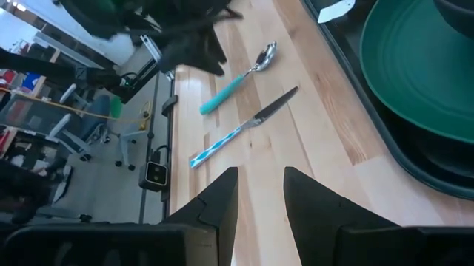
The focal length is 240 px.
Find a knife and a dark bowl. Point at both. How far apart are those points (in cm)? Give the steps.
Knife: at (267, 111), depth ~ 37.7 cm
Dark bowl: at (461, 18), depth ~ 17.1 cm
Offset across the image ~ 12.4 cm
Depth offset = 37.7 - 17.1 = 20.6 cm
Distance = sqrt(offset across the image**2 + depth offset**2) = sqrt(12.4**2 + 20.6**2) = 24.0 cm
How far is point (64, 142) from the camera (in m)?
2.190
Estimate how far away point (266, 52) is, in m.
0.426
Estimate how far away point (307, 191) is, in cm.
7.9
